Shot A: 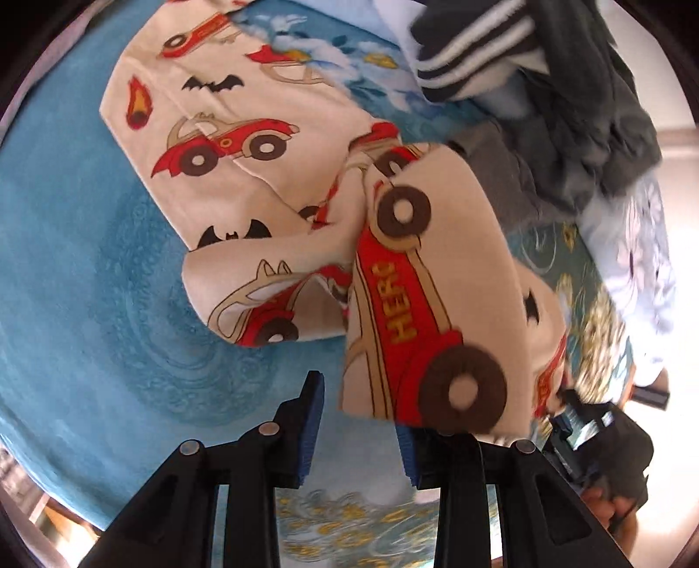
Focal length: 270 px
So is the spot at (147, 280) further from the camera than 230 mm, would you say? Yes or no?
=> No.
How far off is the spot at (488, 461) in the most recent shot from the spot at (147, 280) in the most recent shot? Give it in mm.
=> 201 mm.
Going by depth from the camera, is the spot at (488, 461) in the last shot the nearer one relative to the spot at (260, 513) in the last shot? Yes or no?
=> No.
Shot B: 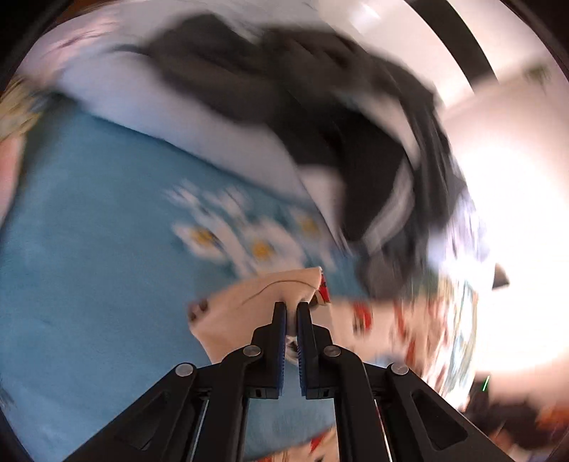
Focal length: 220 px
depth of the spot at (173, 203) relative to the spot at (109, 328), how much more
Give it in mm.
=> 89 mm.
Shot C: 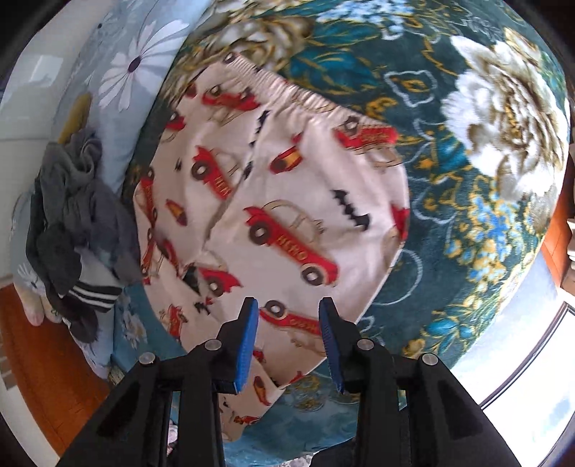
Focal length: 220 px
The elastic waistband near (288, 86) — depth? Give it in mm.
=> 185 mm.
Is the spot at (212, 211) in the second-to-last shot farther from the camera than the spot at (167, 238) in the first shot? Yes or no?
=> Yes.
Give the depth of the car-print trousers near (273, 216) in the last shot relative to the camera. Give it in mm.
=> 223 mm.
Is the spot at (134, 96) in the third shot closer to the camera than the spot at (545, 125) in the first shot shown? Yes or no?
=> No.
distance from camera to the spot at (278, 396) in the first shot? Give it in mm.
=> 169 mm.
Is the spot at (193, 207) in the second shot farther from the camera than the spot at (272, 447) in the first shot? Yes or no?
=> Yes.
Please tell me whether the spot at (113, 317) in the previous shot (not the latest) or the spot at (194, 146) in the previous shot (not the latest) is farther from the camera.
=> The spot at (194, 146) in the previous shot (not the latest).
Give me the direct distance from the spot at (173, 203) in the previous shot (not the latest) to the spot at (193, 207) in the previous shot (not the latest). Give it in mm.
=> 31 mm.
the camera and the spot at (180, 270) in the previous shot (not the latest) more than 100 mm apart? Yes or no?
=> Yes.
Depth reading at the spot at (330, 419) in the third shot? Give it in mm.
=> 259 mm.
